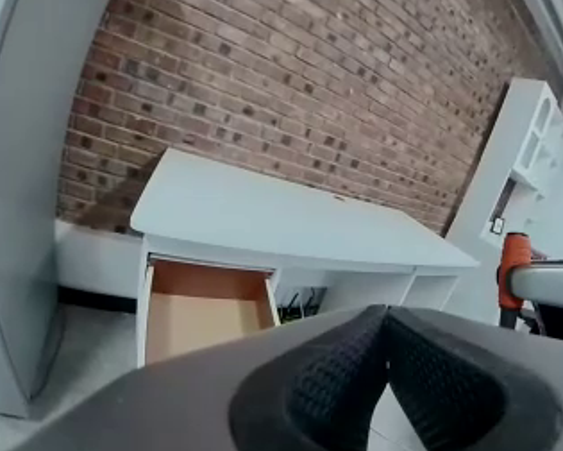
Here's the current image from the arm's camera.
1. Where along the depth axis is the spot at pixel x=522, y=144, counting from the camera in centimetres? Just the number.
120.3
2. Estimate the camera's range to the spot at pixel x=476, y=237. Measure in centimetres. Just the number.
150.0
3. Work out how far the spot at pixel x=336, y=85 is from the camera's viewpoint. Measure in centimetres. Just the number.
109.0
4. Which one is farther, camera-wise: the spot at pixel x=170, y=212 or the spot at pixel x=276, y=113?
spot at pixel x=276, y=113
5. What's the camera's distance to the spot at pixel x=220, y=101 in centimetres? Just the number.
101.8
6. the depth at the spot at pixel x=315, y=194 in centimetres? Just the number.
121.4
